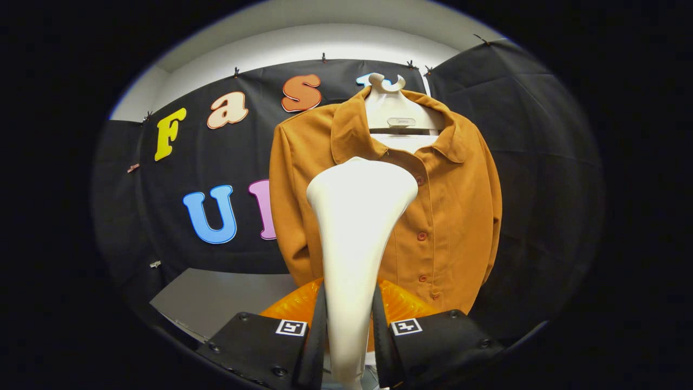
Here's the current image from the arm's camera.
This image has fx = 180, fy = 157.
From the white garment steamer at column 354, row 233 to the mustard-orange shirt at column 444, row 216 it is 215 millimetres.
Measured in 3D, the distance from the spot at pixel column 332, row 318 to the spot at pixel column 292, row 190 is 203 millimetres.
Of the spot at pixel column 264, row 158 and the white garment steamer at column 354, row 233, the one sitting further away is the spot at pixel column 264, row 158.
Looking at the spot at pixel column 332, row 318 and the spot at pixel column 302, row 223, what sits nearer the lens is the spot at pixel column 332, row 318.
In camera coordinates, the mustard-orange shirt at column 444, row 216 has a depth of 265 millimetres.
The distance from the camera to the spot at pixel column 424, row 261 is 270 millimetres.
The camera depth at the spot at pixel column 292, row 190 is 250 millimetres.
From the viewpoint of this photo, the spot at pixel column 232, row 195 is 689 millimetres away.
